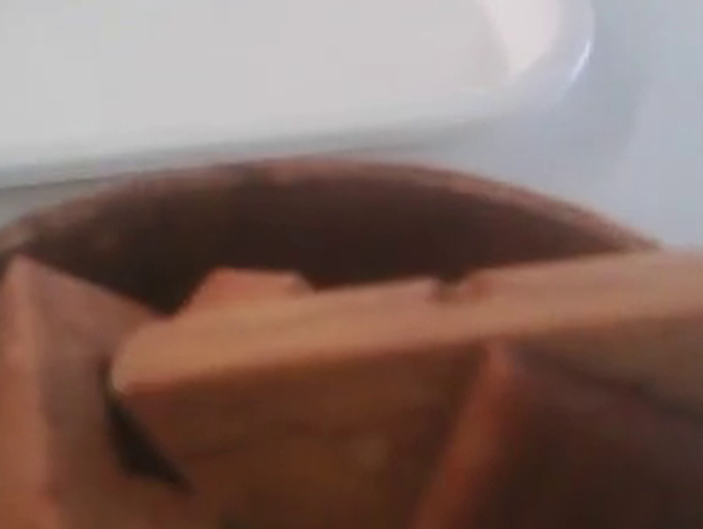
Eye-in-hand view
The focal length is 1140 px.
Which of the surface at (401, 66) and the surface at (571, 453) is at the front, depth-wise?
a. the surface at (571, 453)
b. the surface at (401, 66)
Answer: a
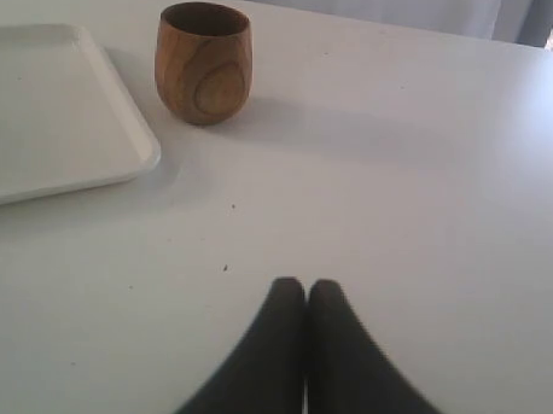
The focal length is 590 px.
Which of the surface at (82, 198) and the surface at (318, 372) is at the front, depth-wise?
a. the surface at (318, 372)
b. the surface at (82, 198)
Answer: a
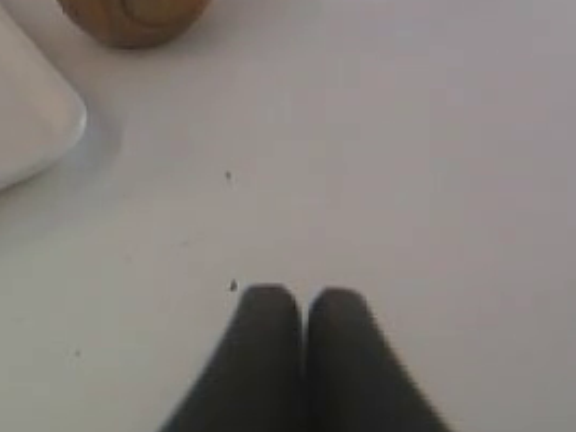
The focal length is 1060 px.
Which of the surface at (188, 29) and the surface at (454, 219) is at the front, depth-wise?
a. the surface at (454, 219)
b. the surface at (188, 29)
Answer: a
